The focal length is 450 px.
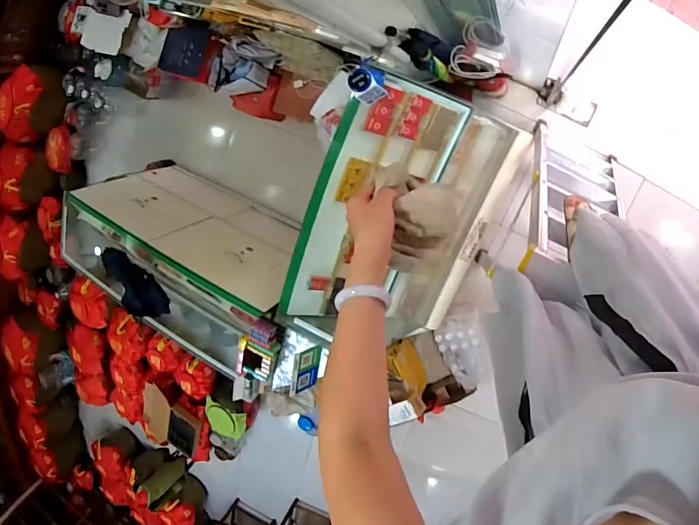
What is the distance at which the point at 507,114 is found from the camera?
197.0 cm

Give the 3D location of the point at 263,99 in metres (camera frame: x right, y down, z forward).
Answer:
(-0.499, -0.851, 2.247)

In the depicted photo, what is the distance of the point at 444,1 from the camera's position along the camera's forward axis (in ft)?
4.883

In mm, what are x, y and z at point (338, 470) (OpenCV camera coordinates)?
(-17, 170, 345)

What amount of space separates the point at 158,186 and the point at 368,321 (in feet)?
7.221

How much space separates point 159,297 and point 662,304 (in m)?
1.804

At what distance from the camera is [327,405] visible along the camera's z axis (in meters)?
0.398

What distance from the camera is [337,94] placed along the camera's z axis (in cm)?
194.7

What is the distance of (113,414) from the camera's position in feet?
9.344

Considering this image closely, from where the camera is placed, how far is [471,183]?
166.6 cm

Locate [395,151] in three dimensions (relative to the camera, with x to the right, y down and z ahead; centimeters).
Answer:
(14.2, -37.2, 147.8)

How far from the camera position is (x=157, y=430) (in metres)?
2.736

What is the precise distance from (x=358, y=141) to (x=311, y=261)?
43.1 cm

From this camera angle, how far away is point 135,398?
290.1 centimetres

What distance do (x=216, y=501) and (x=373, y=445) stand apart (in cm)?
348.7

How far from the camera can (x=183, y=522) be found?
2.951 m

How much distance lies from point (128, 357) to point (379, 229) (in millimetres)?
2801
